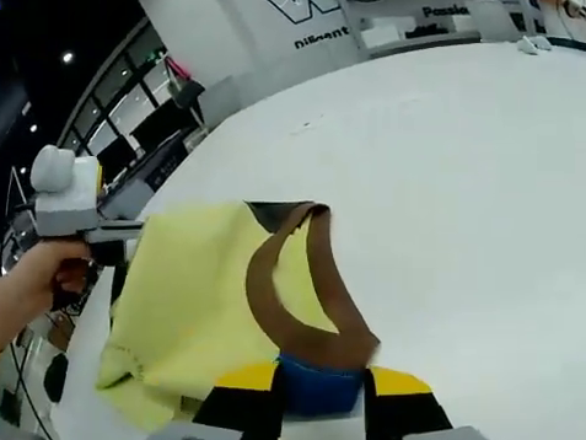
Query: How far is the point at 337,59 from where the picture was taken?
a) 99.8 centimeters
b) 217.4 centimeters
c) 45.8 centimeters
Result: b) 217.4 centimeters
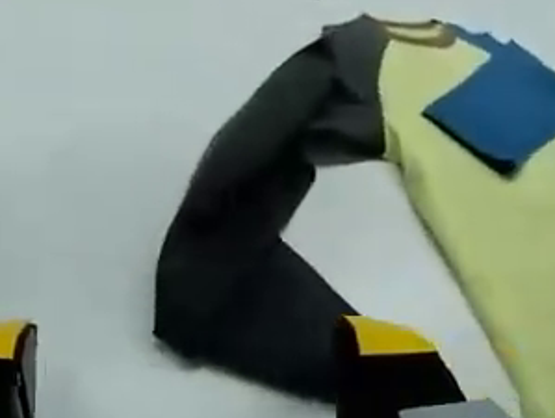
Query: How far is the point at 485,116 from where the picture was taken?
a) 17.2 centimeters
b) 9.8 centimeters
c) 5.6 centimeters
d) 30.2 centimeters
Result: d) 30.2 centimeters
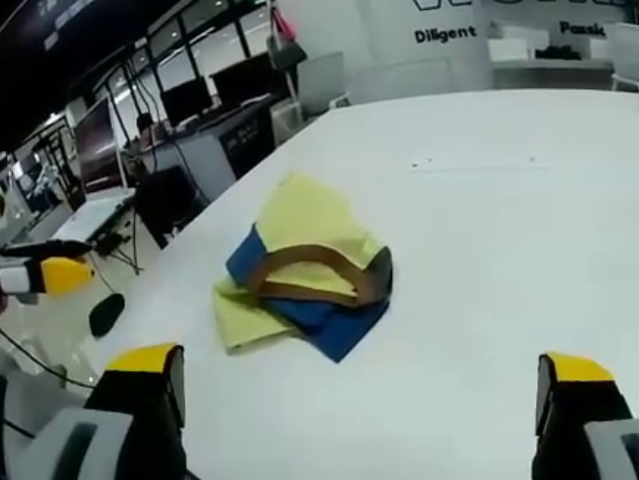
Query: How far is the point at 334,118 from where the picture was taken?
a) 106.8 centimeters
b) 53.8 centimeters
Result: a) 106.8 centimeters
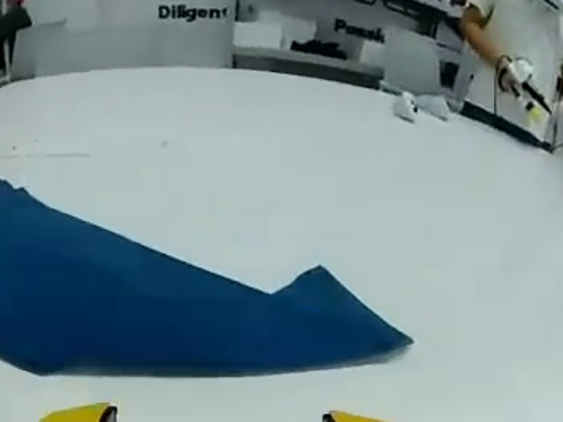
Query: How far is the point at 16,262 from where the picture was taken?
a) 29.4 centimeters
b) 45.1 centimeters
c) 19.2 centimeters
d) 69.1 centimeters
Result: c) 19.2 centimeters
